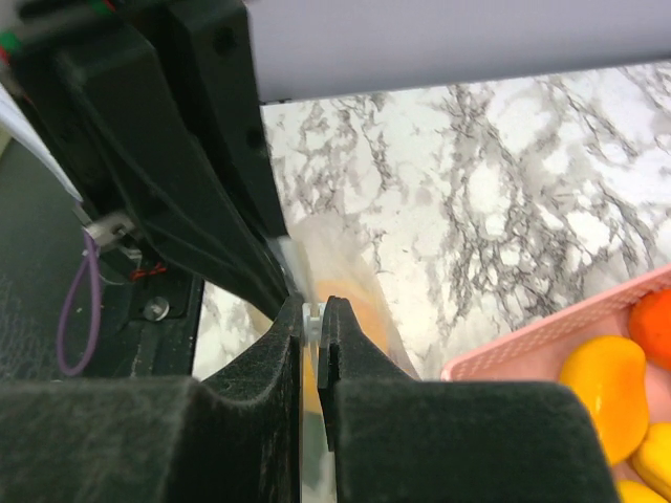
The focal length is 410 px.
Depth of the surface at (379,90) from the viewer, in cm? Format: JSON
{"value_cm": 66.0}
Depth of the surface at (105,131) from the viewer, in cm? Format: JSON
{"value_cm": 11.1}
Depth of the surface at (542,219) from the viewer, in cm? Format: JSON
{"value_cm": 48.4}
Depth of the surface at (222,283) from the viewer, in cm? Format: JSON
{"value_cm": 17.8}
Depth of the surface at (328,345) from the viewer, in cm? Format: JSON
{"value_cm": 9.7}
Depth of the surface at (297,127) from the viewer, in cm? Format: JSON
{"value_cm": 60.6}
Depth to the surface at (471,80), please. In cm, please. Format: JSON
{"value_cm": 64.1}
